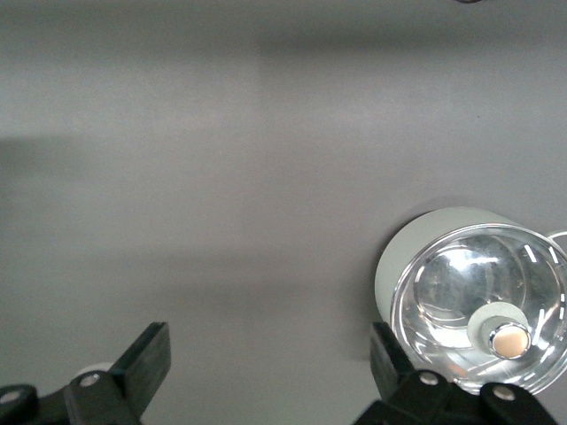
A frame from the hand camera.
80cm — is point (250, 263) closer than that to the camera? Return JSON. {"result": true}
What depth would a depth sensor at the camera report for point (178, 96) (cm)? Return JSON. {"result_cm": 55.1}
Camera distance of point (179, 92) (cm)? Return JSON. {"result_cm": 55.0}
